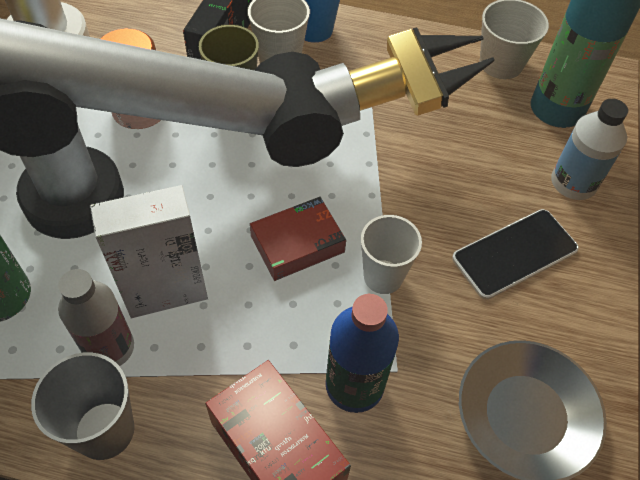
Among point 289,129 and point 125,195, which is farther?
point 125,195

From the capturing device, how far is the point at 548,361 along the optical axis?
75.9 cm

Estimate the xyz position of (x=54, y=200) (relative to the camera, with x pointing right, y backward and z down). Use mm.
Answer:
(-304, -812, -45)

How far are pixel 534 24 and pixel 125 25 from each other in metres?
0.585

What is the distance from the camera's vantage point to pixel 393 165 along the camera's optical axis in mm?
916

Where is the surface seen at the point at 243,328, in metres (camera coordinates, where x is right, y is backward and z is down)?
(-0.084, -0.783, 0.098)

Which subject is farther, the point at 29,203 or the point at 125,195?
the point at 125,195

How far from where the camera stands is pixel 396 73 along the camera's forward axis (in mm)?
816

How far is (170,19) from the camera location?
3.446 feet

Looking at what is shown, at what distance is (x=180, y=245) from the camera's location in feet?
2.280

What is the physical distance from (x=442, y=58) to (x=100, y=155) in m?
0.499

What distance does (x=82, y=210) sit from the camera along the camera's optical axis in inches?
32.20

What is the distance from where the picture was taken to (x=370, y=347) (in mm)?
622

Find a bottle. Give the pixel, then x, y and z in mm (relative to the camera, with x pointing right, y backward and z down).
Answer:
(361, 354), at (37, -626, 101)

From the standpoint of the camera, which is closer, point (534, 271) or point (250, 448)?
point (250, 448)

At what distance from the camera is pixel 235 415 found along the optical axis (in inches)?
26.28

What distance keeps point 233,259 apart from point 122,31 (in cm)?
31.5

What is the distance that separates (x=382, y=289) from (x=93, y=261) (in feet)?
1.099
